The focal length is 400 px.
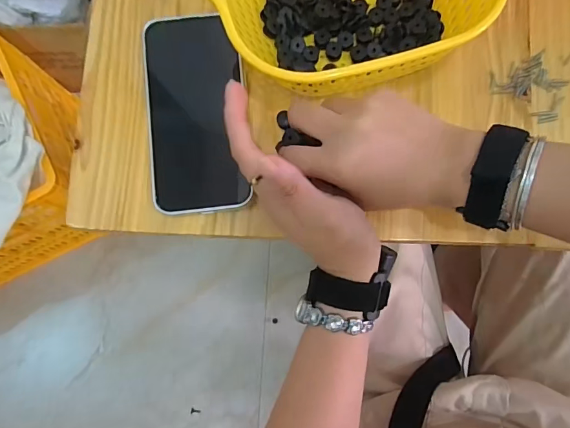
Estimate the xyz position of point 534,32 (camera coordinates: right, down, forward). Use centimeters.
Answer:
(21.9, -15.8, 33.9)

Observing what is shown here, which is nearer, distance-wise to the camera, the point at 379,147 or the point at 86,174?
the point at 379,147

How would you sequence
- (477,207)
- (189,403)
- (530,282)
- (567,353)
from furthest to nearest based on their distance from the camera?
(189,403) → (530,282) → (567,353) → (477,207)

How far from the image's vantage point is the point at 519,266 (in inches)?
18.13

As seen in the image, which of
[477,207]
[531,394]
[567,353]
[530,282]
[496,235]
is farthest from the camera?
[530,282]

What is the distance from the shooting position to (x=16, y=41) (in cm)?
100.8

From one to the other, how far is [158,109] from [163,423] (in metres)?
0.923

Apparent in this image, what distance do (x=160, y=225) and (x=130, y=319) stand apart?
0.853 meters

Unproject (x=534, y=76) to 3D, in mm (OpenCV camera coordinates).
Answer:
(215, -117, 329)

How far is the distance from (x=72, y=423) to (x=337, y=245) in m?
1.098

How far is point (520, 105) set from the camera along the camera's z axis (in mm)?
325

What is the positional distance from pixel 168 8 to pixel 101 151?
5.46 inches

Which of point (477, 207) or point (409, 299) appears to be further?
point (409, 299)

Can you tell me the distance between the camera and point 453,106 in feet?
1.099

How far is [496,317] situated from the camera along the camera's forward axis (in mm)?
462

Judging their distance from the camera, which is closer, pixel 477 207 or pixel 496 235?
pixel 477 207

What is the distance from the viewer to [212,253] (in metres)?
1.070

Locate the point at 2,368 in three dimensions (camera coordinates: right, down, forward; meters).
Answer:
(-0.709, 0.401, 1.105)

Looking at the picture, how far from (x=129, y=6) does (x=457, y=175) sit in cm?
32.0

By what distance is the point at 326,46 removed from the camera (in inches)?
13.68

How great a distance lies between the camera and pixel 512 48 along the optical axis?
33.8cm

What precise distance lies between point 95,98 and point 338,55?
208mm

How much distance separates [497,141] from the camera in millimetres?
230
